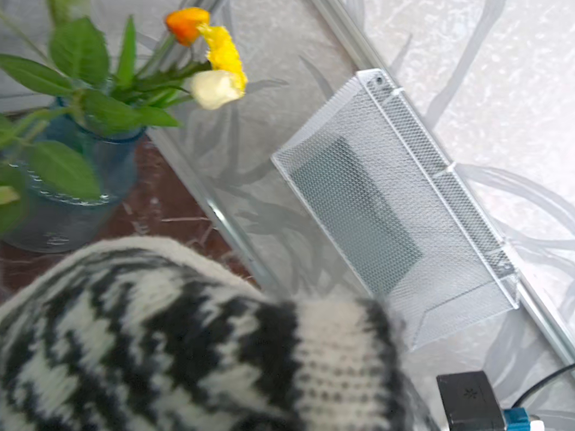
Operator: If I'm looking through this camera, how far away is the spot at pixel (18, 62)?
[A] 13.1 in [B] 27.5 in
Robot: A
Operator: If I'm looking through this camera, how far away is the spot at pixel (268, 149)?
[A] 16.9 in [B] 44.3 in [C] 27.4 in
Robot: C
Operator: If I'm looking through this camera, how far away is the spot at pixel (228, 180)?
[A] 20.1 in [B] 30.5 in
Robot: B
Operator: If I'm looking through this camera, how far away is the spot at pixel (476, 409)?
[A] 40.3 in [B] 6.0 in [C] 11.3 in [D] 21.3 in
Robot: B
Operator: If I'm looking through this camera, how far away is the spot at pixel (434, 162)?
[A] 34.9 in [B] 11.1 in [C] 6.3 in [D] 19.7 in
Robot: D
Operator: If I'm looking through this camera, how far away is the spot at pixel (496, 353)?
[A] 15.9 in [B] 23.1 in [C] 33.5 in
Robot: B
